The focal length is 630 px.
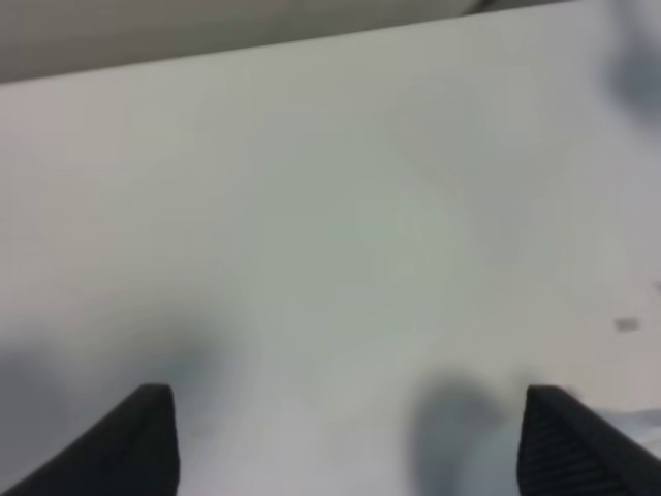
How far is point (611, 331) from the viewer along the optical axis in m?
0.37

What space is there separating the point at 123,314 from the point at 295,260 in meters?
0.07

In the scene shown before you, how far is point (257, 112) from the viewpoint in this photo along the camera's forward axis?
25.6cm

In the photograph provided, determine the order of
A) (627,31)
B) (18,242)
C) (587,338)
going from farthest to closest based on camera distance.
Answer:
(627,31) > (587,338) > (18,242)

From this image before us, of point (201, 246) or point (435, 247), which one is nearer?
point (201, 246)

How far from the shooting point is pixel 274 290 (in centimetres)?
23.4

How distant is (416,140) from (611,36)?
293 millimetres

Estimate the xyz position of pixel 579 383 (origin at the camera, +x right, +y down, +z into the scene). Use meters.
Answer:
(0.130, 0.072, 0.331)

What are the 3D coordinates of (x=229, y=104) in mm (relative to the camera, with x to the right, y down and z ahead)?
(-40, -56, 248)

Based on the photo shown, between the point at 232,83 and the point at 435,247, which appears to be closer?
the point at 232,83

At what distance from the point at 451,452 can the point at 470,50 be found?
0.23 m

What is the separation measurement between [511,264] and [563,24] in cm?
23.1

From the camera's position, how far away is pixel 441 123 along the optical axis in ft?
1.09

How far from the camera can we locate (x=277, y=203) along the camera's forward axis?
9.76 inches

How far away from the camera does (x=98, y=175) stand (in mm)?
206

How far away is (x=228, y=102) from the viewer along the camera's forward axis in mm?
249

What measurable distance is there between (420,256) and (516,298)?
0.220 ft

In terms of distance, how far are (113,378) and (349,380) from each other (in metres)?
0.09

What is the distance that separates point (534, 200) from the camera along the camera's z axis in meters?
0.36

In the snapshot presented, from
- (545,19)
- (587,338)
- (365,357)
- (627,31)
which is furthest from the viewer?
(627,31)

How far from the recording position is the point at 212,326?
0.21m

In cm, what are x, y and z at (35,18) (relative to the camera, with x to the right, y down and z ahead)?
(-15.5, -12.0, 33.3)

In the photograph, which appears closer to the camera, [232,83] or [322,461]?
[322,461]
